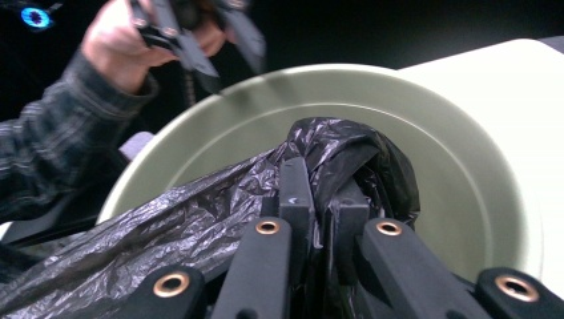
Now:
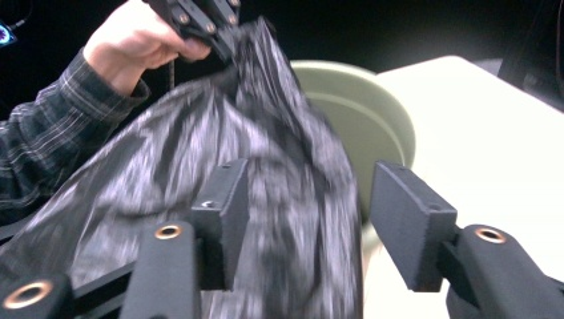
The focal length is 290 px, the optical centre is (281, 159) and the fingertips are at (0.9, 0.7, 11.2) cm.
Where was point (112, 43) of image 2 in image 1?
[104, 41]
